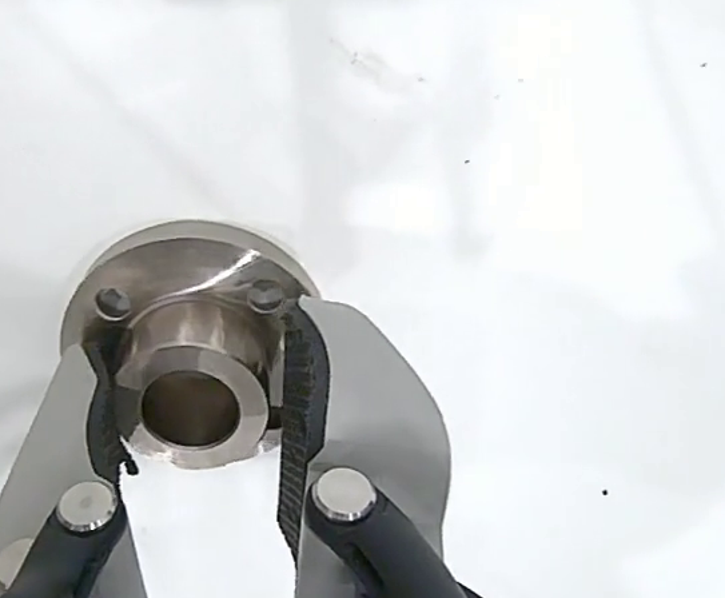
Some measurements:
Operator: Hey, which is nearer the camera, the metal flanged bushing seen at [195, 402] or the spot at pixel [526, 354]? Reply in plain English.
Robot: The closer one is the metal flanged bushing seen at [195, 402].
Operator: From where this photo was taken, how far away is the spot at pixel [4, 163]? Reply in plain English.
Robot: Somewhere near 11.4 centimeters.
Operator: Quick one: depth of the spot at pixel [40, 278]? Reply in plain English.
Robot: I'd estimate 12.5 centimeters.
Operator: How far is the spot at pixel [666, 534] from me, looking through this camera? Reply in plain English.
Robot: Maybe 18.0 centimeters.
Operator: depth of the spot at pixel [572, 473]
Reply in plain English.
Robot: Depth: 16.5 centimeters.
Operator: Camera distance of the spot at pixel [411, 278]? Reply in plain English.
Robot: Depth: 13.4 centimeters.
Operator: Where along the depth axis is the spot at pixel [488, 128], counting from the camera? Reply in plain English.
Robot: 12.2 centimeters or so.
